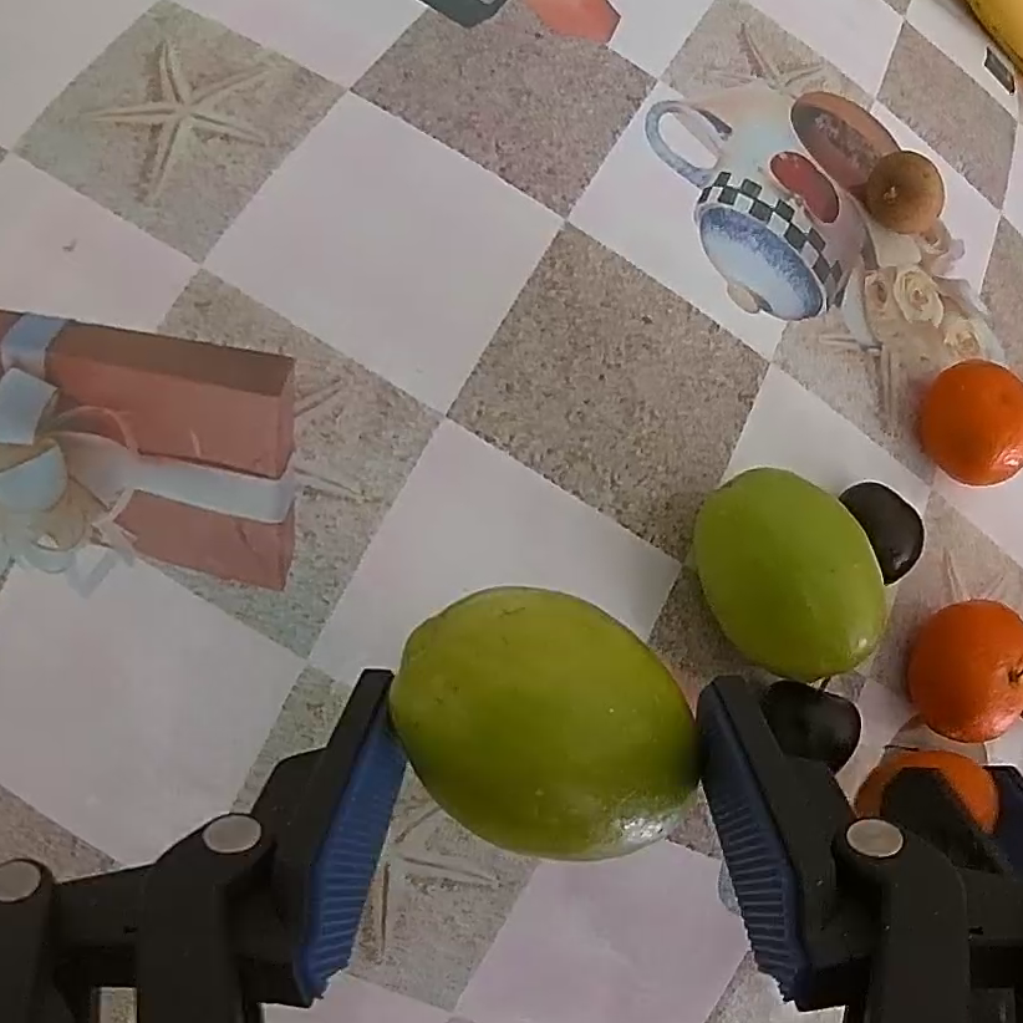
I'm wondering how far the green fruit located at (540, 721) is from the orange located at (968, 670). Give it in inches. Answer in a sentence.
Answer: The segment joining the orange located at (968, 670) and the green fruit located at (540, 721) has a length of 5.3 in.
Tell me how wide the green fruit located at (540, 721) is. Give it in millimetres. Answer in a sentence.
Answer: From the image, the width of the green fruit located at (540, 721) is estimated at 38 mm.
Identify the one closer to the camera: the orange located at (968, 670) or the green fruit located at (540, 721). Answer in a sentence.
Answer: From the camera's viewpoint, the closer of the orange located at (968, 670) and the green fruit located at (540, 721) is the green fruit.
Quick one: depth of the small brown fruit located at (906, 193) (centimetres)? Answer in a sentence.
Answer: The distance from the camera to the small brown fruit located at (906, 193) is 20.1 cm.
